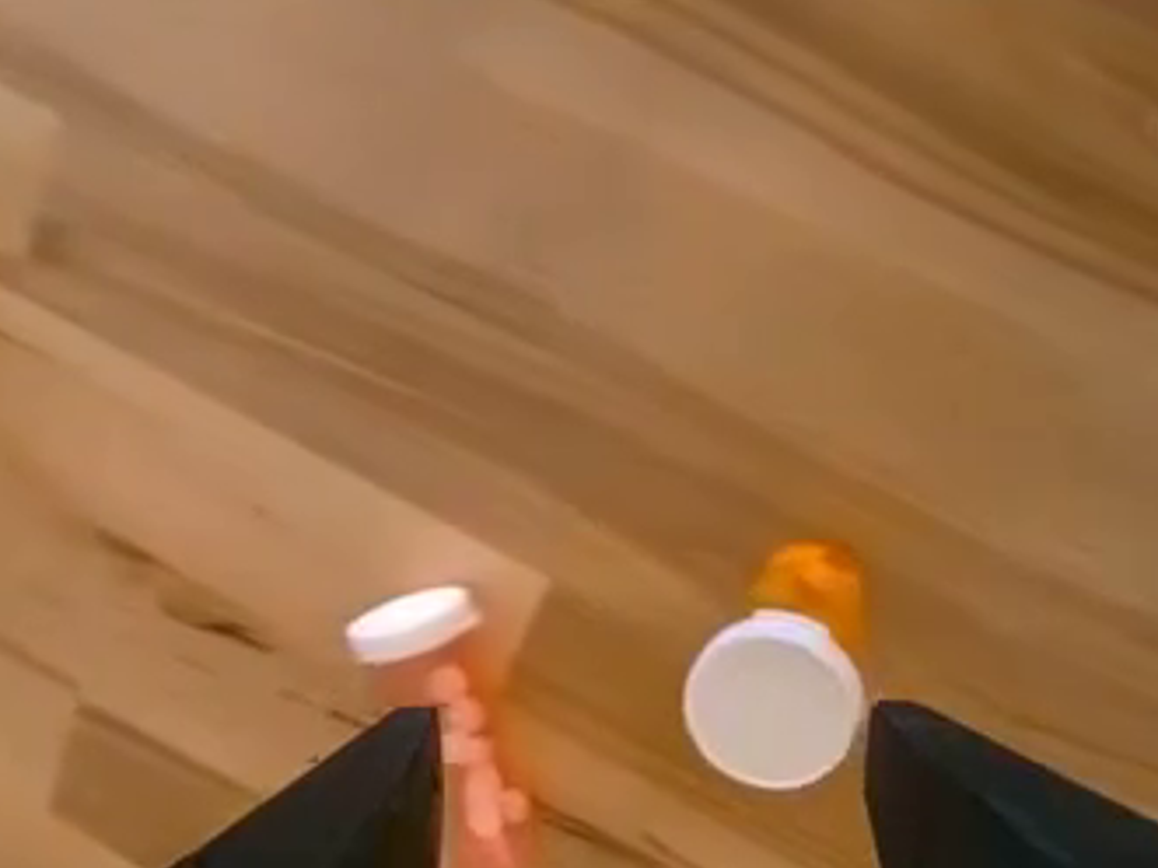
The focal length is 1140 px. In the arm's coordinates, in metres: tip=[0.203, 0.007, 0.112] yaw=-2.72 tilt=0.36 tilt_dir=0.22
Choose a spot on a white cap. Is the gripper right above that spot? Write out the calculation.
White cap: pixel (771, 691)
Going straight down, the gripper lands at: (840, 476)
Gap right in the image ≈ -0.001 m
Gap up in the image ≈ -0.020 m
Image right, in the arm's axes = (cos(yaw), sin(yaw)) = (cos(-2.72), sin(-2.72)) = (-0.912, -0.409)
Image up, in the arm's axes = (-sin(yaw), cos(yaw)) = (0.409, -0.912)
Move = gap right × image right + gap up × image up = -0.001 × (-0.912, -0.409) + (-0.020) × (0.409, -0.912) = (-0.007, 0.019) m
Target = tip + move = (0.203, 0.007) + (-0.007, 0.019) = (0.196, 0.026) m
Distance to move = √((-0.007)² + 0.019²) = 0.02025 m
Lined up (within 0.02 m)? 0.02025 ≥ 0.02, so no
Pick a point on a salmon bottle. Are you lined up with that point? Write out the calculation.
Salmon bottle: pixel (414, 635)
Going straight down, the gripper lands at: (840, 476)
Gap right in the image ≈ -0.083 m
Gap up in the image ≈ -0.035 m
Image right, in the arm's axes = (cos(yaw), sin(yaw)) = (cos(-2.72), sin(-2.72)) = (-0.912, -0.409)
Image up, in the arm's axes = (-sin(yaw), cos(yaw)) = (0.409, -0.912)
Move = gap right × image right + gap up × image up = -0.083 × (-0.912, -0.409) + (-0.035) × (0.409, -0.912) = (0.061, 0.066) m
Target = tip + move = (0.203, 0.007) + (0.061, 0.066) = (0.264, 0.073) m
Distance to move = √(0.061² + 0.066²) = 0.090 m
Lined up (within 0.02 m)? 0.090 ≥ 0.02, so no
